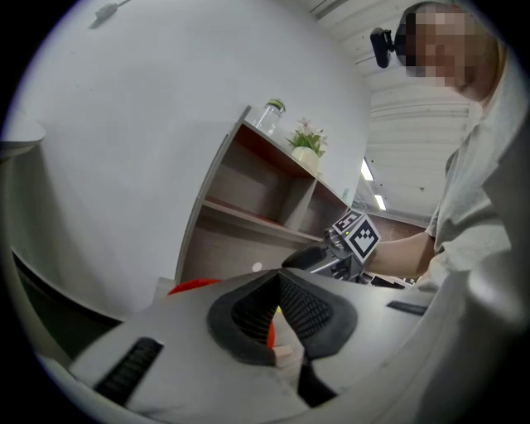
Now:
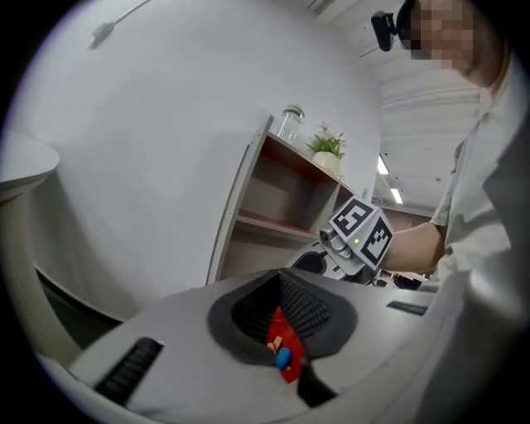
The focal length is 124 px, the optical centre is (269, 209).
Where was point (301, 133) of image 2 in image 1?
[282, 128]
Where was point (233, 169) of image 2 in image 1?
[208, 157]
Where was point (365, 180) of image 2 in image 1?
[347, 181]
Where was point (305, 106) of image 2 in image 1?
[289, 102]
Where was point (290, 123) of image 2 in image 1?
[270, 116]
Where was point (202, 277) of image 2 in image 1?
[172, 268]
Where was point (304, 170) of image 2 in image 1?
[281, 163]
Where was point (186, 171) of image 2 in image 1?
[162, 155]
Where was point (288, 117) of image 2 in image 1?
[269, 110]
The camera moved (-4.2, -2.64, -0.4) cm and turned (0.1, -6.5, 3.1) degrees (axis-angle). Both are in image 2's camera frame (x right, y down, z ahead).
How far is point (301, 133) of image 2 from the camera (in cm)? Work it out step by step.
In image 1: (282, 128)
Lens distortion: too large to triangulate
Depth by eye: about 45.0 cm
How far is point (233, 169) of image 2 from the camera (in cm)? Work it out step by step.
In image 1: (208, 157)
Lens distortion: too large to triangulate
Depth by eye: about 37.7 cm
